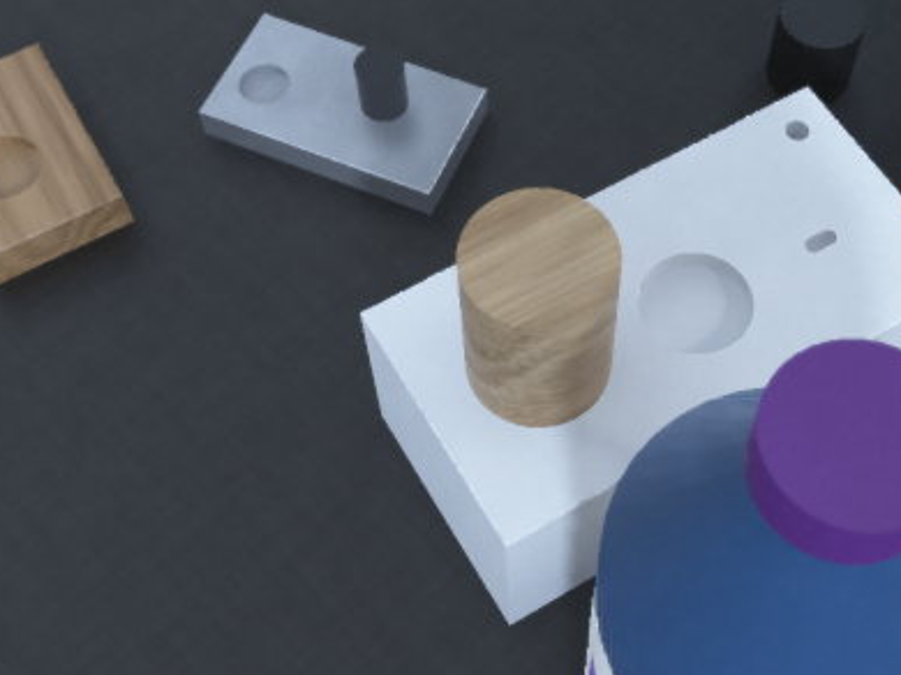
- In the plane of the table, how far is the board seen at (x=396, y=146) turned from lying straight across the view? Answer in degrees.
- around 24 degrees
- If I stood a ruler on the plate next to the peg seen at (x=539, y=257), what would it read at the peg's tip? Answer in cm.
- around 4.8cm
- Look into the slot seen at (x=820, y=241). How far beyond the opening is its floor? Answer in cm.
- around 0.4cm
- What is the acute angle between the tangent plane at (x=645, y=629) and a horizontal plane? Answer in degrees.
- around 59 degrees
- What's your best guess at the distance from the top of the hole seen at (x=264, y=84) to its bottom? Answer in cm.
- around 0.4cm
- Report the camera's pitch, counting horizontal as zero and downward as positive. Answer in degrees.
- around 62 degrees
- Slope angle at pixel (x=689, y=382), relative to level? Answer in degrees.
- around 0 degrees
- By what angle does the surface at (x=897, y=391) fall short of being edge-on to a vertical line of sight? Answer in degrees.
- around 90 degrees
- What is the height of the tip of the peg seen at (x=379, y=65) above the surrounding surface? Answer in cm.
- around 1.8cm
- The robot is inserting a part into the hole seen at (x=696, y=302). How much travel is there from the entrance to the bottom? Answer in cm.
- around 0.6cm
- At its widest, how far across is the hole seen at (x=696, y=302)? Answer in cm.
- around 2.9cm
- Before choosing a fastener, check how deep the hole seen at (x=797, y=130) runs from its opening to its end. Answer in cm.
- around 0.7cm
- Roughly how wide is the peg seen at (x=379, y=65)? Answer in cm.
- around 1.5cm
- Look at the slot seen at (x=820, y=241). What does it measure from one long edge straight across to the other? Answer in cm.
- around 0.4cm
